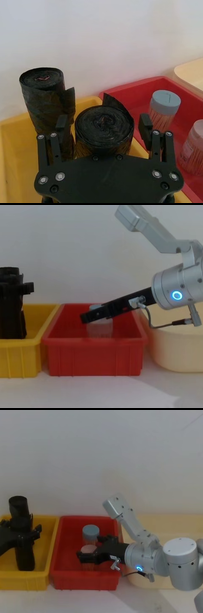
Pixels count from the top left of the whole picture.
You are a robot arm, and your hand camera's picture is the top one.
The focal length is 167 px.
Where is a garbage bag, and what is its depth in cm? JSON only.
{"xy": [104, 132], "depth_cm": 12.3}
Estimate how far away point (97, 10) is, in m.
0.251
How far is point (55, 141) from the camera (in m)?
0.145
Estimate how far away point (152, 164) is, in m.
0.121
